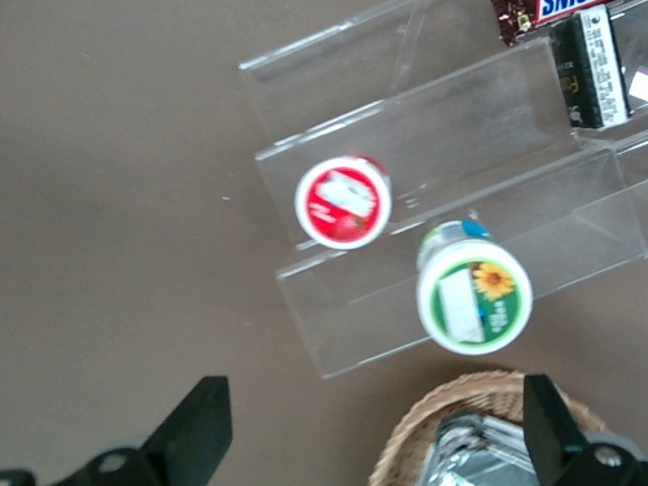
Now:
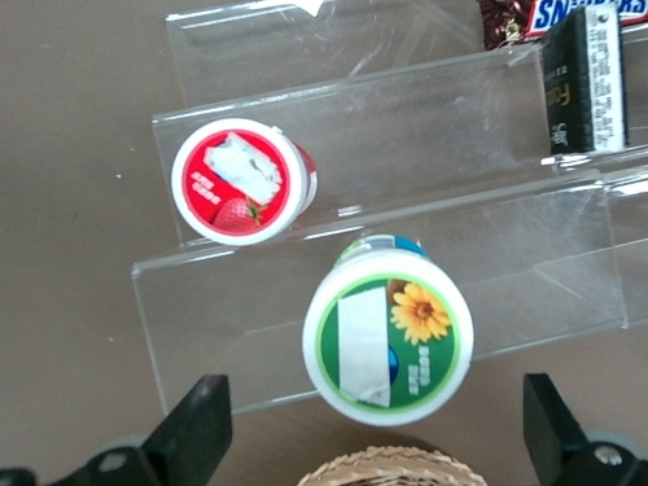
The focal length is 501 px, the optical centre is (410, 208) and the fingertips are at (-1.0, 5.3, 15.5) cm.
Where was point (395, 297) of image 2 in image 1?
[474, 273]
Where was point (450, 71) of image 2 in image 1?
[478, 74]
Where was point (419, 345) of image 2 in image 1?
[495, 301]
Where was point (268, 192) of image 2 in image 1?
[366, 208]
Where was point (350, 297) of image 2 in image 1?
[446, 278]
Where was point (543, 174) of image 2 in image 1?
[566, 144]
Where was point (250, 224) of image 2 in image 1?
[357, 232]
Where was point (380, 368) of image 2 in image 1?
[473, 319]
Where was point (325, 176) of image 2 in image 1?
[396, 177]
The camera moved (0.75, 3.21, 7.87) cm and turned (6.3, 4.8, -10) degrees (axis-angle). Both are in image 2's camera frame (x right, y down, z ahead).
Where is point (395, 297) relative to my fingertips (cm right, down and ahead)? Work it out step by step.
Match in image 1: (474, 273)
Lens distortion: small
With the camera's turn undone = (474, 273) rotated by (-6.3, -4.8, 10) degrees = (416, 336)
Disparity in y = 336 − 297 = 39 px
Pixels from centre = 336 − 208 = 128 px
Depth = (focal length × move down − pixels from centre × move ahead) / disparity = (501 × 3.21 − 128 × 7.87) / 39 = (1608.21 − 1007.36) / 39 = 600.85 / 39 = 15.4 cm
Right of the camera = (x − centre x) × depth / focal length = (395 − 410) × 15.4 / 501 = -0.5 cm
Down from the camera = (y − centre y) × depth / focal length = (297 − 208) × 15.4 / 501 = 2.7 cm
Offset = (right, down, depth) − fingertips = (-0.5, 2.7, 15.4) − (-1.0, 5.3, 15.5) = (0.5, -2.6, -0.1) cm
Between the fingers? no
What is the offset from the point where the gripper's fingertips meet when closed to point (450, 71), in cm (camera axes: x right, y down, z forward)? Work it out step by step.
Match in image 1: (478, 74)
Lens distortion: small
With the camera's turn undone = (478, 74) rotated by (-6.3, -4.8, 10) degrees = (452, 142)
Disparity in y = 142 − 71 = 71 px
Pixels from centre = 142 − 208 = -66 px
Depth = (focal length × move down − pixels from centre × move ahead) / disparity = (501 × 3.21 − (-66) × 7.87) / 71 = (1608.21 − (-519.42)) / 71 = 2127.63 / 71 = 30.0 cm
Right of the camera = (x − centre x) × depth / focal length = (450 − 410) × 30.0 / 501 = 2.4 cm
Down from the camera = (y − centre y) × depth / focal length = (71 − 208) × 30.0 / 501 = -8.2 cm
Offset = (right, down, depth) − fingertips = (2.4, -8.2, 30.0) − (-1.0, 5.3, 15.5) = (3.4, -13.5, 14.5) cm
Between the fingers? no
